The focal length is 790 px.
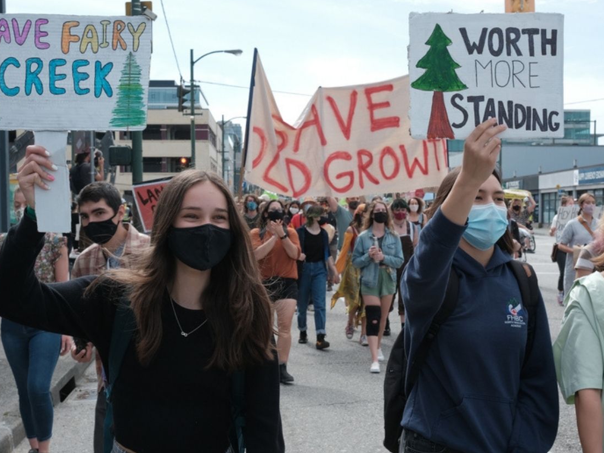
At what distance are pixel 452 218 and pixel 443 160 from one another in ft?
13.7

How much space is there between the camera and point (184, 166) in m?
25.1

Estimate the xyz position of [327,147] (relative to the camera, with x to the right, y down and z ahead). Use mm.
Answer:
(215, -671, 6737)

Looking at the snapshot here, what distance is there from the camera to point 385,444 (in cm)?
310

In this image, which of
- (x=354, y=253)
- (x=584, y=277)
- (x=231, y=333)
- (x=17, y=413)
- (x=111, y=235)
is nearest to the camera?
(x=231, y=333)

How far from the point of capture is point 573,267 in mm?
10440

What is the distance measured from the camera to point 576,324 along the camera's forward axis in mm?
2904

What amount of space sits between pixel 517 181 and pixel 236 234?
6977cm

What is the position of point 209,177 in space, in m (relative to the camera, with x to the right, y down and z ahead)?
(-0.33, -0.17, 2.80)

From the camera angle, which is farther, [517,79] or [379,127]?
[379,127]

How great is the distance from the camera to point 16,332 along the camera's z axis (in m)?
5.13

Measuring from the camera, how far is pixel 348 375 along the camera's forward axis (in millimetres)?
8534

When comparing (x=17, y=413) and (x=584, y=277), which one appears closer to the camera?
(x=584, y=277)

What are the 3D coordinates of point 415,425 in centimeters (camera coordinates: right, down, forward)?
(40, 71, 281)

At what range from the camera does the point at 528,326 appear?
2.89 metres

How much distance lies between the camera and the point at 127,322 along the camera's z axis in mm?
2583

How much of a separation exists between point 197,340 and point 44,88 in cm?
133

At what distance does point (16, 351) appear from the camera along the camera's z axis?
5132mm

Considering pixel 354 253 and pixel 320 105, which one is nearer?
pixel 320 105

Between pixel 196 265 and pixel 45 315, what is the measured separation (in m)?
0.50

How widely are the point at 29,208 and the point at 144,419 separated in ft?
2.51

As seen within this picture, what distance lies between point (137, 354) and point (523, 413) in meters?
1.36

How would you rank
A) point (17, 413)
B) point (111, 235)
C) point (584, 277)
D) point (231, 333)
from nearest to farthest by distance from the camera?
point (231, 333) < point (584, 277) < point (111, 235) < point (17, 413)
